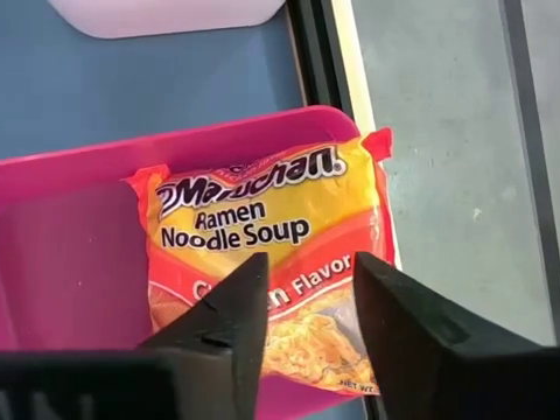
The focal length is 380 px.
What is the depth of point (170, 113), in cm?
20.5
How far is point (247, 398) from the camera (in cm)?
7.3
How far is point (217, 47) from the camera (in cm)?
21.2
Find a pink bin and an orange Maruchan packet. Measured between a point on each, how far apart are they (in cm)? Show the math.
Pink bin: at (30, 252), depth ≈ 18.7 cm
Orange Maruchan packet: at (294, 205), depth ≈ 13.8 cm
Difference across the image ≈ 13.1 cm
Depth difference = 18.7 - 13.8 = 4.9 cm
Distance = sqrt(difference across the image^2 + depth difference^2) = sqrt(13.1^2 + 4.9^2) = 14.0 cm
